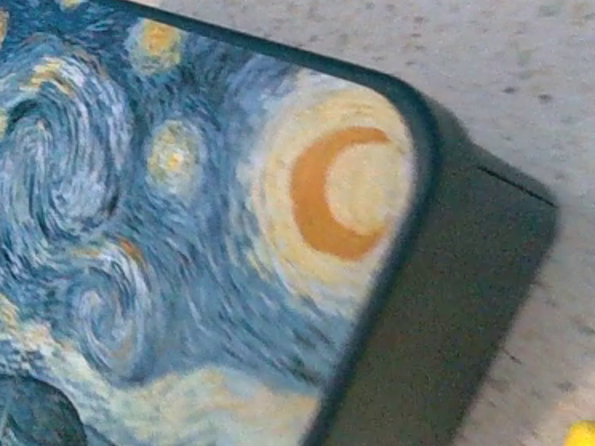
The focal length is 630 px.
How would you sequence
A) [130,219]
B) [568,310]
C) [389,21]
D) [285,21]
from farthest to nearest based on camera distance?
[285,21] → [389,21] → [568,310] → [130,219]

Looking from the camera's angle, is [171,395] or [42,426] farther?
[42,426]

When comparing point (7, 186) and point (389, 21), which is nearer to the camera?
point (7, 186)

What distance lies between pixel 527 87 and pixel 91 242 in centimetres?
10.9

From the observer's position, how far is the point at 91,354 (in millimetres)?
124

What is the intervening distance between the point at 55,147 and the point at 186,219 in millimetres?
47

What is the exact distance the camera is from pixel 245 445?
9.9 cm

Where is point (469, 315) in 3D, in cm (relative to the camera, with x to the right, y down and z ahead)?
(3.2, 1.8, 12.2)

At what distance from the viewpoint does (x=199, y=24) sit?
11.6 centimetres

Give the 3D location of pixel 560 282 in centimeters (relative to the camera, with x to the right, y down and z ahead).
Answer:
(5.9, 1.3, 14.8)

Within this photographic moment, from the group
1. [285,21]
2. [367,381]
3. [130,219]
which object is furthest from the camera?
[285,21]

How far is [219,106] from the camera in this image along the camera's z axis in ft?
0.361

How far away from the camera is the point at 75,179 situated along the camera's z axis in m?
0.133

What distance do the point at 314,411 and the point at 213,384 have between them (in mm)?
20

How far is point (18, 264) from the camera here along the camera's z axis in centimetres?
14.3

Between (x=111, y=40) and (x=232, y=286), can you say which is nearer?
(x=232, y=286)

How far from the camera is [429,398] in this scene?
0.124 m

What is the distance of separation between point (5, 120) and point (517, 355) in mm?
138

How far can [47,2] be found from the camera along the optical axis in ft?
0.485

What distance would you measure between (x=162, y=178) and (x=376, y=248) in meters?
0.047

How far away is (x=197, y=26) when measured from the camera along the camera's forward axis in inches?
4.57

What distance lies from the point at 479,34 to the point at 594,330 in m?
0.077

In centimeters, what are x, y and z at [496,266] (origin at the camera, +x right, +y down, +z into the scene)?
(3.8, 0.8, 12.3)
